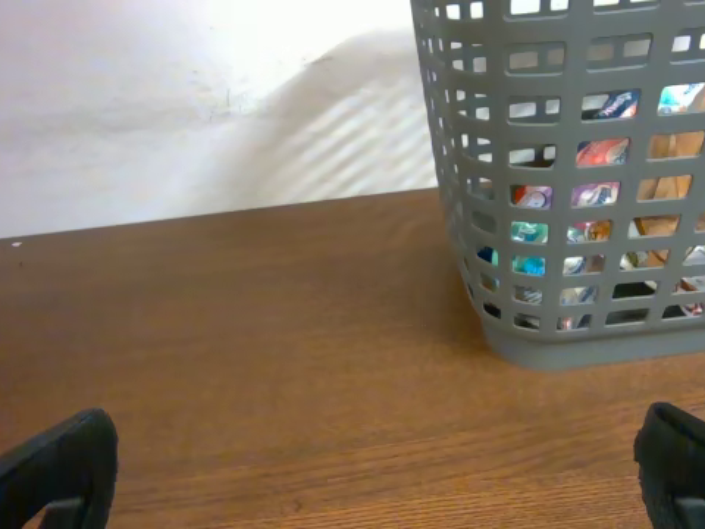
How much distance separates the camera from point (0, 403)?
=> 38.4 cm or so.
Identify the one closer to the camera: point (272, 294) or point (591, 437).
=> Point (591, 437).
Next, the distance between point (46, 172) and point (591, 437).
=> I get 65.6 cm.
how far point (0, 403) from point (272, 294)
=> I'd say 21.7 cm.
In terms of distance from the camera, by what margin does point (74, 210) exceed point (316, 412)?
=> Around 31.7 cm, I think.
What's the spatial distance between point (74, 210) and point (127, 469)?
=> Somewhere around 44.1 cm.
